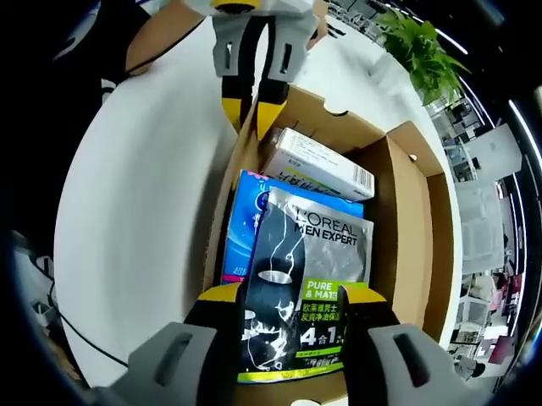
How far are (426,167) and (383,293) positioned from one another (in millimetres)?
222

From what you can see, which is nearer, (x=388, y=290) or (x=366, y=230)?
(x=388, y=290)

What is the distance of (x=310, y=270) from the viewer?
0.13m

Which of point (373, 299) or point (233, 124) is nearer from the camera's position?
point (373, 299)

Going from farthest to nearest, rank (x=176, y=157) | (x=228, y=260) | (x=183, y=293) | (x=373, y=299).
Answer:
(x=176, y=157) → (x=183, y=293) → (x=228, y=260) → (x=373, y=299)

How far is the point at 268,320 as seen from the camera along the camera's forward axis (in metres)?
0.11

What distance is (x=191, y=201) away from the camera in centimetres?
17.4

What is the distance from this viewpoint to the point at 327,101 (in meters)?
0.30

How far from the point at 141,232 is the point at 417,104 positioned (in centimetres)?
114.3

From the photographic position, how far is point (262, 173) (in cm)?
19.3

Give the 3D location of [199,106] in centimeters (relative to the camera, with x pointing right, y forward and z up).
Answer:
(-11.7, 20.2, 14.0)

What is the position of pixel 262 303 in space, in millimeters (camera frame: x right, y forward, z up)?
(-14, 113, -69)

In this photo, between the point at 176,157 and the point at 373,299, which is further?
the point at 176,157

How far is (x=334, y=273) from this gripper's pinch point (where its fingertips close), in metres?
0.04

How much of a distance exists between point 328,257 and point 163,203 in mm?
174

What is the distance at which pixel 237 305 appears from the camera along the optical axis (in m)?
0.08

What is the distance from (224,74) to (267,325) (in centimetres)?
20.8

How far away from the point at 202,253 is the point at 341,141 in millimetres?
208

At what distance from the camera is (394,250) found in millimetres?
144

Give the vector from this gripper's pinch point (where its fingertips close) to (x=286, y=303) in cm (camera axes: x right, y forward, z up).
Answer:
(-0.9, -0.8, -1.7)

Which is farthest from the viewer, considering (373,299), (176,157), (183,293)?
(176,157)

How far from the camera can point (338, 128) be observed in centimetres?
18.9

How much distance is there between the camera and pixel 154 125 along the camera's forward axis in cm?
17.3

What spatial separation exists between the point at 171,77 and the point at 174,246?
271 millimetres

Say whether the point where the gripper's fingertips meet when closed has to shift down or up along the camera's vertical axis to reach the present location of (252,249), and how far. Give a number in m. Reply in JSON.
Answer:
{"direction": "up", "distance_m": 0.024}

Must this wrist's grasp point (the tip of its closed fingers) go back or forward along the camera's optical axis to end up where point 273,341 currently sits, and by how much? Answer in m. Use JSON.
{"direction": "back", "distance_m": 0.022}

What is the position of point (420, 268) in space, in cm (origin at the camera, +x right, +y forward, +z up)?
(17.8, 17.1, -8.0)
